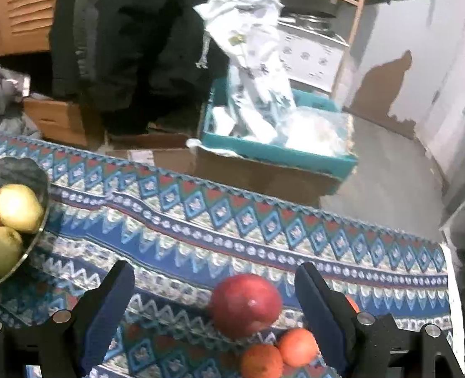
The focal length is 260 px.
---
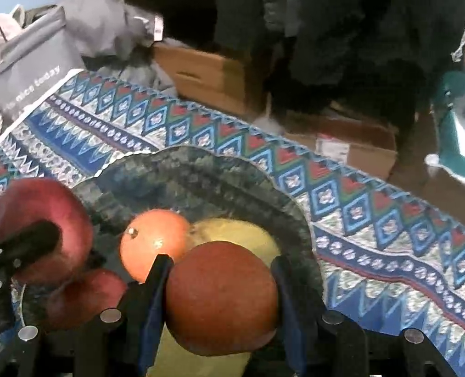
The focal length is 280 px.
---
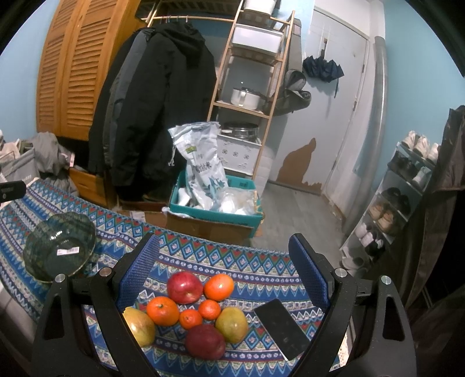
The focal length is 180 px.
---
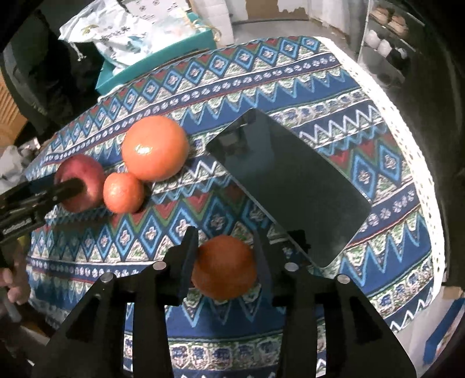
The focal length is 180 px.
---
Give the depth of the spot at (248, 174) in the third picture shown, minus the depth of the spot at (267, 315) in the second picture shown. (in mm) 812 mm
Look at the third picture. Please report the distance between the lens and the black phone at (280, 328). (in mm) 286 mm
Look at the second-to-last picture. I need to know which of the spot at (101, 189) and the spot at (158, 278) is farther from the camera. the spot at (101, 189)
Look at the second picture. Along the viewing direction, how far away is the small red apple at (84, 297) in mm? 167 mm
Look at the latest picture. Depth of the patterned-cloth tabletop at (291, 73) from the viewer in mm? 189 mm
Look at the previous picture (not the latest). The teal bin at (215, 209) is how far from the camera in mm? 678 mm
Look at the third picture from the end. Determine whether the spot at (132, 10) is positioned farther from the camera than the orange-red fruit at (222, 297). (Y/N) Y
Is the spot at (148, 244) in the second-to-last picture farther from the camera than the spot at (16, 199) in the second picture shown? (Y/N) N
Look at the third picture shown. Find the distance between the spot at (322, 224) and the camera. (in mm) 1354 mm
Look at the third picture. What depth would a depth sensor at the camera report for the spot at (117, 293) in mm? 59 mm
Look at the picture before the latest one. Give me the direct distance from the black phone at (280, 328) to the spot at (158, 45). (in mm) 975 mm
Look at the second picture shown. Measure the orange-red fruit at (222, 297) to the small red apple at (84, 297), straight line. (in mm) 133 mm
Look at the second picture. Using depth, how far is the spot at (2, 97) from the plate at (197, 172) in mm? 384 mm
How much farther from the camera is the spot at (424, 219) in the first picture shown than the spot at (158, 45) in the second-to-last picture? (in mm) 497 mm
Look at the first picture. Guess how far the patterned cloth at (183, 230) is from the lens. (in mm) 326 mm
